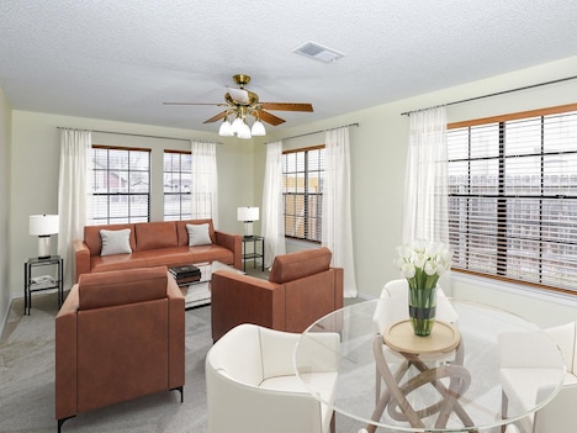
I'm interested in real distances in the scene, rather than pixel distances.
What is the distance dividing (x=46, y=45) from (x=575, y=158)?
4464mm

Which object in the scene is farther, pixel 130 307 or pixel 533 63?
pixel 533 63

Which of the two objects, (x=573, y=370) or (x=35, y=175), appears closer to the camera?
(x=573, y=370)

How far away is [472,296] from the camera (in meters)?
3.58

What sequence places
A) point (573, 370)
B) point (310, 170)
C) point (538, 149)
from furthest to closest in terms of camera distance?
point (310, 170), point (538, 149), point (573, 370)

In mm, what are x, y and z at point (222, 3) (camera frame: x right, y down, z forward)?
(-393, -1288, 2055)

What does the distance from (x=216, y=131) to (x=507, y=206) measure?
5.07m

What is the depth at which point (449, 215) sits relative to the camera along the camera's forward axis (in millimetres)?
3798

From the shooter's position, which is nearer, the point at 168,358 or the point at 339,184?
the point at 168,358

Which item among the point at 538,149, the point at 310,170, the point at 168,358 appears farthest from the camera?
the point at 310,170

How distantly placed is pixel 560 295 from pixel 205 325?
351cm

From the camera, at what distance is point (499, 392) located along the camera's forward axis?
1.73 meters

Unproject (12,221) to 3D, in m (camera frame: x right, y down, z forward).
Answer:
(-3.93, 0.06, 5.16)

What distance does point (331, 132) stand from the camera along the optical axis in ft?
17.0

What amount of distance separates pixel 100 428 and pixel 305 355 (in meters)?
1.45

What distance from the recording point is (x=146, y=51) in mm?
2825

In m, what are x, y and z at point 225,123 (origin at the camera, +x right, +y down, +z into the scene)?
(-0.60, -0.89, 3.30)

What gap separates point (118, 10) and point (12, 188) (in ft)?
13.8

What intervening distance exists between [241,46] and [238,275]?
2.00 m

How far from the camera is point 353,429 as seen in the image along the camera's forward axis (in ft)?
7.51

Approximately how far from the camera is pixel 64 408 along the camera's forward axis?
225 centimetres

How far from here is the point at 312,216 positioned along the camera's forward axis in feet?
19.6

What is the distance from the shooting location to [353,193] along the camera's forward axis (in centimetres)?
501
